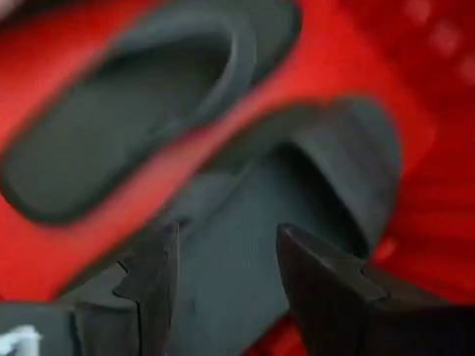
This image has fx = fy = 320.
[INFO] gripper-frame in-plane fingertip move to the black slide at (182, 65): 0.9 in to the left; 2.0 in up
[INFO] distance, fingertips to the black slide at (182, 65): 8.0 in
